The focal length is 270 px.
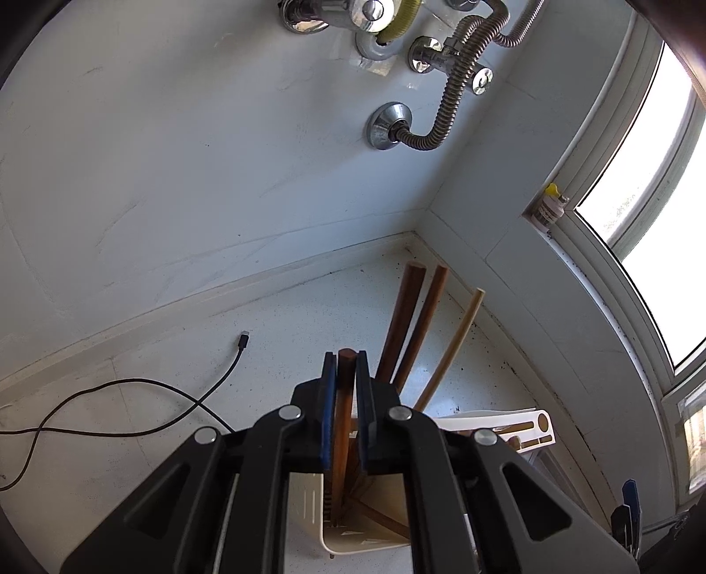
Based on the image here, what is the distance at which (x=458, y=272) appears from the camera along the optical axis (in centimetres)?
49.7

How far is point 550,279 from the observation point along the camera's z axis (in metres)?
0.36

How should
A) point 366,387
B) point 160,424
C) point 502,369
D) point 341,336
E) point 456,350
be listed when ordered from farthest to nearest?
point 502,369 > point 341,336 > point 160,424 > point 456,350 > point 366,387

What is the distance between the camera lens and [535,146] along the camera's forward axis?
0.30 meters

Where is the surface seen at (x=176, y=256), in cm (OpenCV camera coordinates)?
(-17.1, -3.9, 22.8)

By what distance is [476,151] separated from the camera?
381 mm

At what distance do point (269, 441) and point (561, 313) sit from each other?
0.48 meters

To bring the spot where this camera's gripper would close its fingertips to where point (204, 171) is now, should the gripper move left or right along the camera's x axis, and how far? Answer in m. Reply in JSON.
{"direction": "left", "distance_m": 0.118}

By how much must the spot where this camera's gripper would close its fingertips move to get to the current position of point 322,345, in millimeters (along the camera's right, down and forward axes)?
(-35, 29, 222)

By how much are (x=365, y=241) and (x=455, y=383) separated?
0.902 feet

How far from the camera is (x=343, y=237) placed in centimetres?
40.3

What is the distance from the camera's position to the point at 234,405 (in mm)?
264

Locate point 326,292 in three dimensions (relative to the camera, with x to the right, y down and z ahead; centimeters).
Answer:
(-3.5, -0.5, 40.8)

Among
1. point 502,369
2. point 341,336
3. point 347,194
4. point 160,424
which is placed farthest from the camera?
point 502,369

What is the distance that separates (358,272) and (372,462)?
404mm

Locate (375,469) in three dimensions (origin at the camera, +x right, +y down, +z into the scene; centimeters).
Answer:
(0.7, 4.9, 6.6)

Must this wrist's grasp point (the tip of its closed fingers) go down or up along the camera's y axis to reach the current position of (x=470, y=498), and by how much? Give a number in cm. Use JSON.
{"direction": "down", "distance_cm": 2.3}

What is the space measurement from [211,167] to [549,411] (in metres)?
0.65

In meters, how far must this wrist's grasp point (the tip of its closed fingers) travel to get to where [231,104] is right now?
0.20

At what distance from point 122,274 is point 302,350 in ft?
0.76

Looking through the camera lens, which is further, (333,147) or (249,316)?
(249,316)

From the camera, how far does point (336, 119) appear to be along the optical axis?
0.22m

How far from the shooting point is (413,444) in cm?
6.6

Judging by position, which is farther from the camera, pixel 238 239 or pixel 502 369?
pixel 502 369

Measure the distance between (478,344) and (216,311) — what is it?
43.3cm

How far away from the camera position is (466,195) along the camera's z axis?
0.43m

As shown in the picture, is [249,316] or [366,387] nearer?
[366,387]
